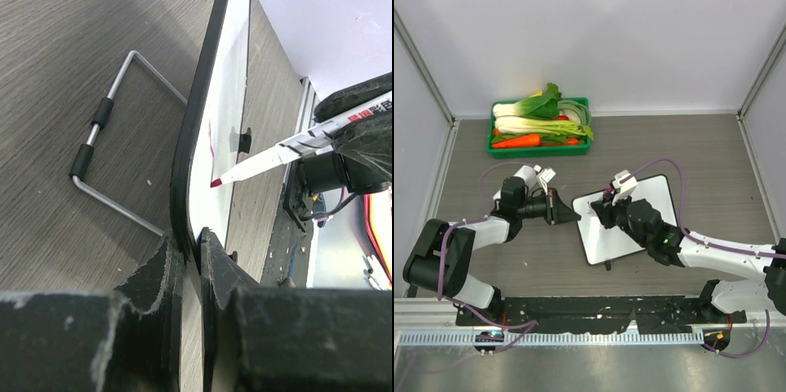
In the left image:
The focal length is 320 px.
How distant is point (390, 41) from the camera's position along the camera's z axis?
0.621 m

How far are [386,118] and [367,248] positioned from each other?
0.755 meters

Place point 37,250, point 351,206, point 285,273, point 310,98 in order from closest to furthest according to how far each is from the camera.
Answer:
point 37,250 → point 285,273 → point 310,98 → point 351,206

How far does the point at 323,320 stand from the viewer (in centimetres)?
3.1

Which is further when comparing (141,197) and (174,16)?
(174,16)

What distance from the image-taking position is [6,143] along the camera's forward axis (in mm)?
193

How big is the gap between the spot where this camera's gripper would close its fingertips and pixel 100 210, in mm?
107

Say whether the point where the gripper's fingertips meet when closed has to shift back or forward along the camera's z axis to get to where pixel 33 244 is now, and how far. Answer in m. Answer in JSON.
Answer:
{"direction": "forward", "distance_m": 0.042}

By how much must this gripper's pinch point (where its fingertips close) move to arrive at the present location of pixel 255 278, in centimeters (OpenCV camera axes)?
(7.1, 7.6, 22.0)

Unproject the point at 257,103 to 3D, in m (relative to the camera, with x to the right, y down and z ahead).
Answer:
(0.093, -0.139, 0.485)

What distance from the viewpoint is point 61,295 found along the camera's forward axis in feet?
0.109

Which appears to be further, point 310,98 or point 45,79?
point 310,98

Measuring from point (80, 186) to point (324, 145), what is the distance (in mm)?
160

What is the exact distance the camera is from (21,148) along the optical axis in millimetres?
199

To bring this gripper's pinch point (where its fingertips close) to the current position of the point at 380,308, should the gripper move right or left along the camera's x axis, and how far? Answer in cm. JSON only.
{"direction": "right", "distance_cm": 2.1}

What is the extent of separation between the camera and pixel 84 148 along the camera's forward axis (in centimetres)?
22.9

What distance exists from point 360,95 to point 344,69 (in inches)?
25.50

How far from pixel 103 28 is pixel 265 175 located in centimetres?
27.3

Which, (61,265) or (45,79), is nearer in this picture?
(61,265)

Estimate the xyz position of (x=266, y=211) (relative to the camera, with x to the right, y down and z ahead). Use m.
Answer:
(0.094, 0.021, 0.427)

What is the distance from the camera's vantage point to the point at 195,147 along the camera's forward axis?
11.0cm

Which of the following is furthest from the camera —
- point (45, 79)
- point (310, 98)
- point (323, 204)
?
point (310, 98)

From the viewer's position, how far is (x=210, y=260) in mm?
101

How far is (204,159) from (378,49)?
682 mm

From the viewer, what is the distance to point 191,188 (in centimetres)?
11.1

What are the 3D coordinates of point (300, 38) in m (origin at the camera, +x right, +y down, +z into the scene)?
(0.217, -0.327, 0.662)

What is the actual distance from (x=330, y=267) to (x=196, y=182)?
0.516m
